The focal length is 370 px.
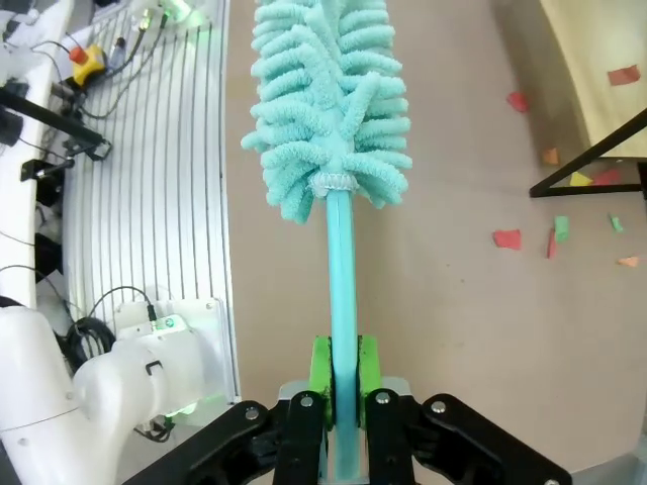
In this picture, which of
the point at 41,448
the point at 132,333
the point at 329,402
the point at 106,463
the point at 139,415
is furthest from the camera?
the point at 132,333

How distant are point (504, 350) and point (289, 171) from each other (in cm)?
39.0

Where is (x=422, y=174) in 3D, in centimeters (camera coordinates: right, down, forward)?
(12.4, -9.4, 43.1)

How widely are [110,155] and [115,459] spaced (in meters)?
0.615

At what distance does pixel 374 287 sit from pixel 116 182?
583mm

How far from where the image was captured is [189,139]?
2.132ft

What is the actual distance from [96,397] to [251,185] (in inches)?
13.30

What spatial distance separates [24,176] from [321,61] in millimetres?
826

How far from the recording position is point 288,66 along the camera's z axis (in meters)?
0.129

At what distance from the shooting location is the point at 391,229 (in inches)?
17.08

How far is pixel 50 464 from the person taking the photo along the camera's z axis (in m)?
0.242

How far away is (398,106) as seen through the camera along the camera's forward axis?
0.426 feet

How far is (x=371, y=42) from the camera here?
0.431ft

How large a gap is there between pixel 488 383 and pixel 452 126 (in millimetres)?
327

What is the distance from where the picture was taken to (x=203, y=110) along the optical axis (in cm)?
65.0

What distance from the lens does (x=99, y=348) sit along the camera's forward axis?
64.4 cm

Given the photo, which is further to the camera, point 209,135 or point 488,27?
point 209,135

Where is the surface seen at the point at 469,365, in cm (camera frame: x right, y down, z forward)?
(18.2, 14.0, 40.7)

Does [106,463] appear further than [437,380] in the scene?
No

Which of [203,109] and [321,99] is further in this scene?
[203,109]

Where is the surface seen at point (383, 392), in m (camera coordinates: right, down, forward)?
(0.019, 0.044, 0.106)

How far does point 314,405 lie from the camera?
0.329 feet

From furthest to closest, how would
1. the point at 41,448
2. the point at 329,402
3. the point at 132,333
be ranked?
the point at 132,333
the point at 41,448
the point at 329,402
